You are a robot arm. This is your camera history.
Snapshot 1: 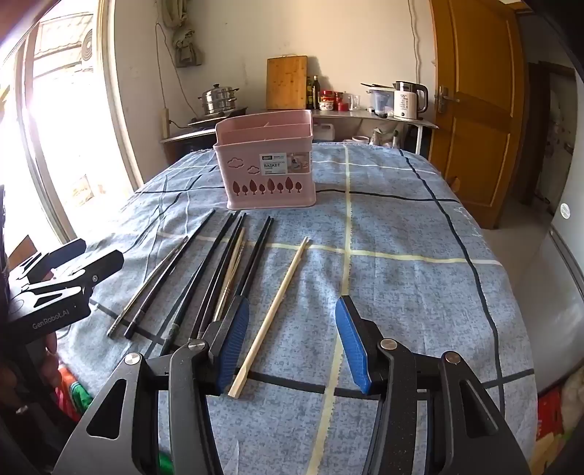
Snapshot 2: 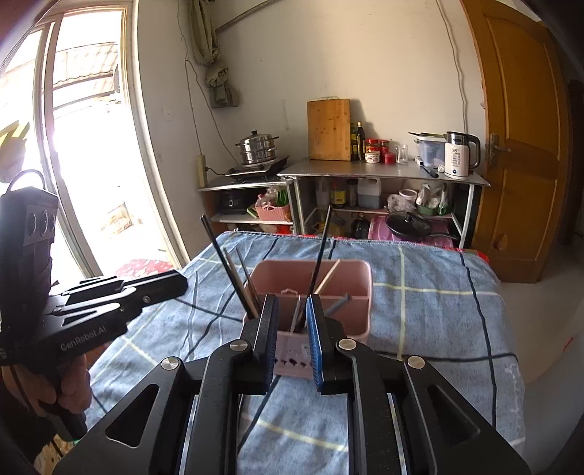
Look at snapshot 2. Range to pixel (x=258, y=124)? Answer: It's 62.6 inches away.
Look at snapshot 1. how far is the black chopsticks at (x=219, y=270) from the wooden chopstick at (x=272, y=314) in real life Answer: I'd say 3.5 inches.
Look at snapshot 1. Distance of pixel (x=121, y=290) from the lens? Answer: Maybe 9.1 inches.
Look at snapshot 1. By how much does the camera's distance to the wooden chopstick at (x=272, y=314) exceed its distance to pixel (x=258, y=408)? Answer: Just about 2.6 inches.
